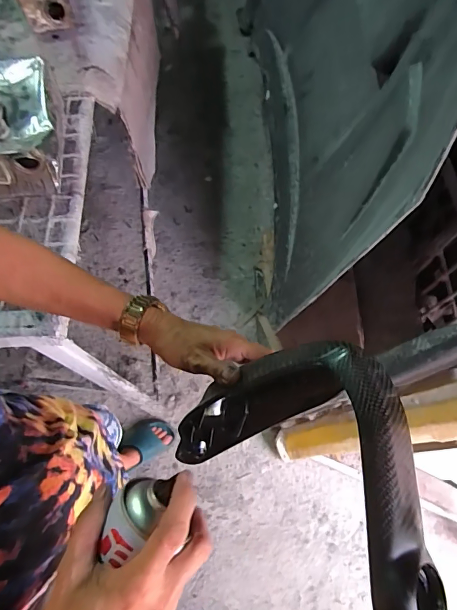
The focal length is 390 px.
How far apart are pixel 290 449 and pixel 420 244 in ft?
2.52

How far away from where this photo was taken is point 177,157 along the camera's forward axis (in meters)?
2.01

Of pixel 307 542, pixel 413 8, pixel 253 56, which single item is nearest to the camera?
pixel 413 8

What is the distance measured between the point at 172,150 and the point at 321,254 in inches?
43.55

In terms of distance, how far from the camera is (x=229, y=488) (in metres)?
1.35

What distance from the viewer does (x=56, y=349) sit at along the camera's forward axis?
28.06 inches

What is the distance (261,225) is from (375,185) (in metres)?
0.77

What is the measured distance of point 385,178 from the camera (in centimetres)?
101.5

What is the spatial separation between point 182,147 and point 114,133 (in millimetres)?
317

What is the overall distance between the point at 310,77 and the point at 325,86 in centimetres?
19.1

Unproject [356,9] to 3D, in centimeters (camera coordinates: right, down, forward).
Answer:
(43.0, -96.8, 145.4)

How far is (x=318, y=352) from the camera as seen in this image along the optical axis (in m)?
0.28

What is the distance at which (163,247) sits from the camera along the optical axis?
175.6 centimetres

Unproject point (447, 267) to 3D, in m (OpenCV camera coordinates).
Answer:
(0.549, -0.085, 1.004)

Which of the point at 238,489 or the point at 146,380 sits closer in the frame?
the point at 238,489

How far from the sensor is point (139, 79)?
3.890 ft

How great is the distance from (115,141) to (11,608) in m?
1.94

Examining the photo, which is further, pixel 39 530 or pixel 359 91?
pixel 359 91

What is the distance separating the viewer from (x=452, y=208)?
3.411ft

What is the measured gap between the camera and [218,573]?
1.23 metres

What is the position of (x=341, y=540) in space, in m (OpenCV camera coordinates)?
(0.395, 0.827, 1.282)

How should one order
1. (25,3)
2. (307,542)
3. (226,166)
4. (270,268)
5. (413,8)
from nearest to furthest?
(25,3), (413,8), (307,542), (270,268), (226,166)
